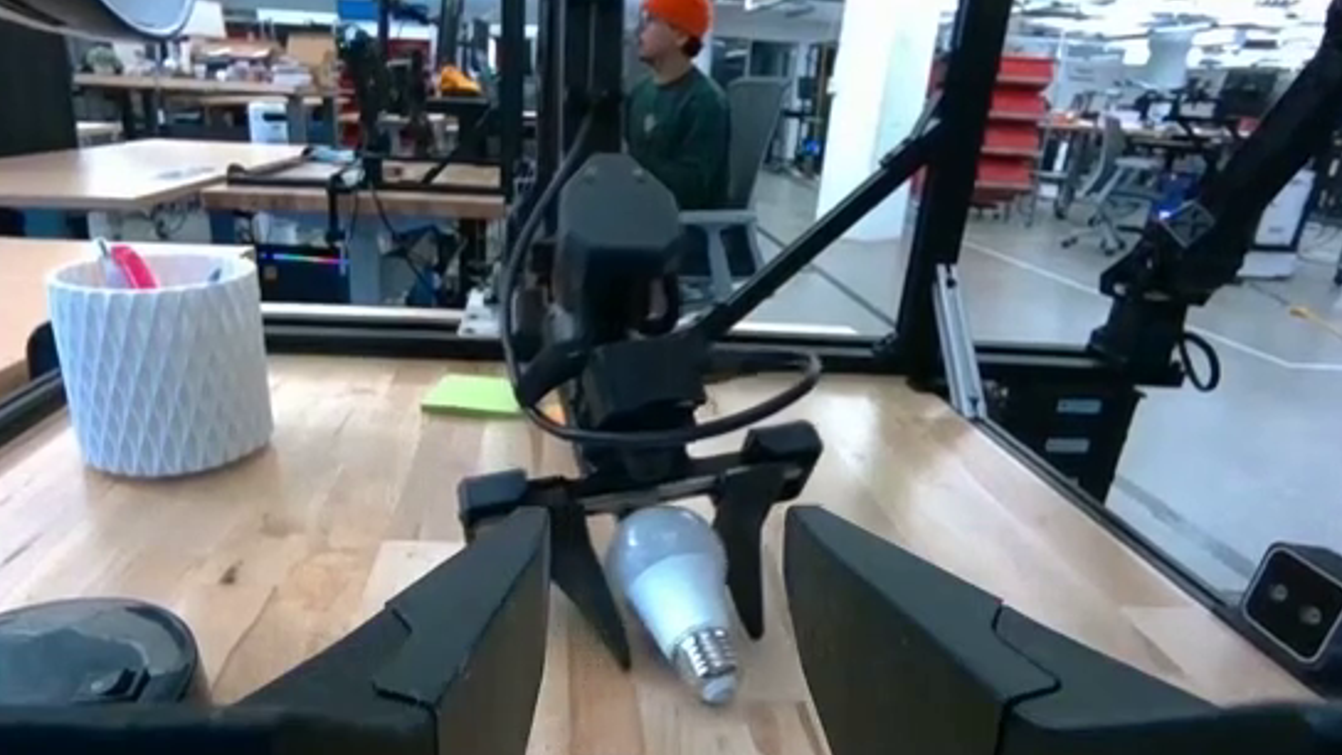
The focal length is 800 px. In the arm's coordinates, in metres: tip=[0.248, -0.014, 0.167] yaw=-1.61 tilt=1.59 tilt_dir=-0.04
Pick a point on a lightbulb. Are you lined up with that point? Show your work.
Lightbulb: at (667, 553)
Going straight down, the gripper lands: below the image
Gap right in the image ≈ 0.023 m
Gap up in the image ≈ 0.216 m
Image right, in the arm's axes = (cos(yaw), sin(yaw)) = (cos(-1.61), sin(-1.61)) = (-0.039, -0.999)
Image up, in the arm's axes = (-sin(yaw), cos(yaw)) = (0.999, -0.039)
Move = gap right · image right + gap up · image up = 0.023 · (-0.039, -0.999) + 0.216 · (0.999, -0.039) = (0.215, -0.031) m
Goal = tip + move = (0.248, -0.014) + (0.215, -0.031) = (0.463, -0.045) m
Distance to move = √(0.215² + (-0.031)²) = 0.217 m
Lined up (within 0.02 m)? 0.217 ≥ 0.02, so no
